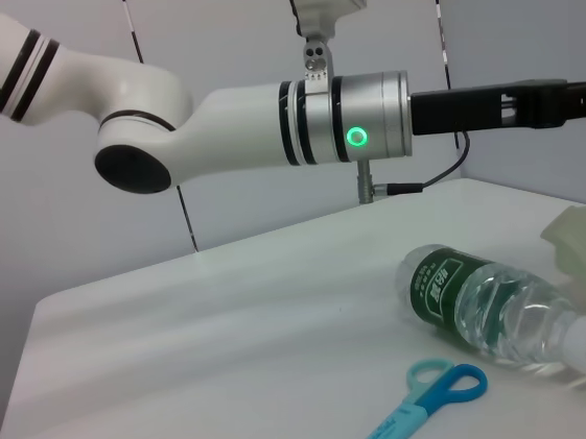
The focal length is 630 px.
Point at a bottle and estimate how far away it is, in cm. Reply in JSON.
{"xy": [502, 309], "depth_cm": 39.6}
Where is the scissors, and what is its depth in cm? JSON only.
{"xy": [425, 397], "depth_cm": 38.4}
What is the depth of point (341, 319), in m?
0.537
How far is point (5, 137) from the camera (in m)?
0.742
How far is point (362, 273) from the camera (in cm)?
63.2
